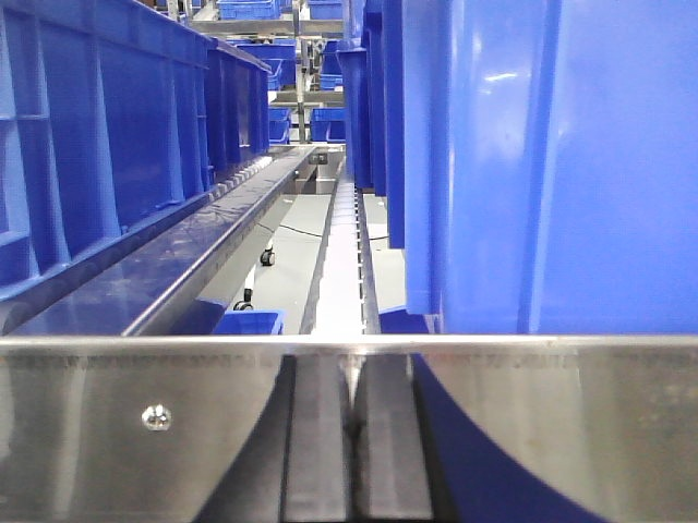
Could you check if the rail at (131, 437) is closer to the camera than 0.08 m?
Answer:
No
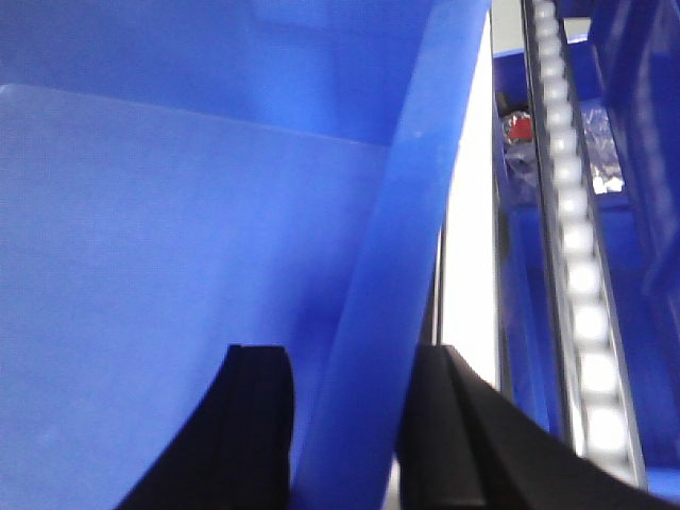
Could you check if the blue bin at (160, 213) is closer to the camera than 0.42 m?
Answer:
Yes
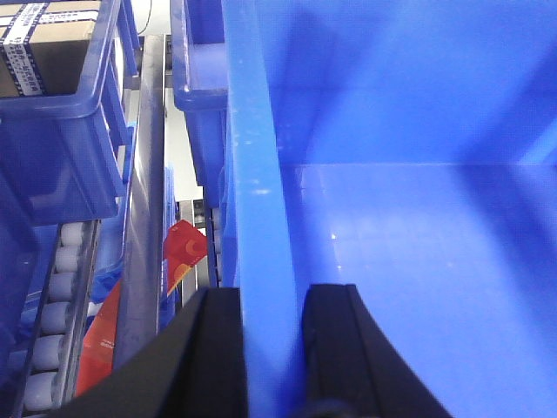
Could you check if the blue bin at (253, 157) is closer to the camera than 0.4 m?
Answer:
Yes
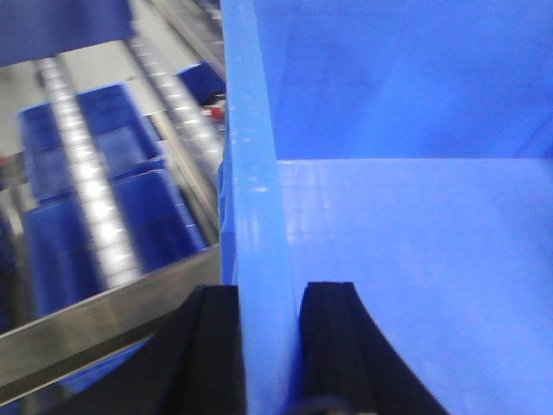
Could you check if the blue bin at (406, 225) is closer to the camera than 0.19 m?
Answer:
No
